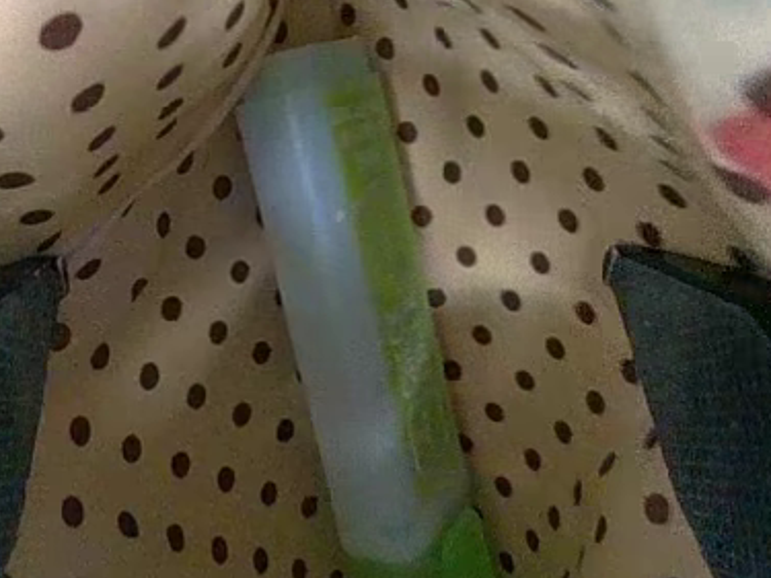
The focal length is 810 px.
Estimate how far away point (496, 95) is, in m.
0.120
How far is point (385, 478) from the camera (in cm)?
12.7
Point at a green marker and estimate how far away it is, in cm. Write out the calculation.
Location: (348, 311)
Opposite edges: (308, 395), (442, 363)
Apparent size = sqrt((442 - 308)^2 + (395 - 363)^2) = 138 px
True size ≈ 2.3 cm
Depth = focal length * true size / apparent size = 810 * 2.3 / 138 = 13.5 cm
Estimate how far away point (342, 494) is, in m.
0.129
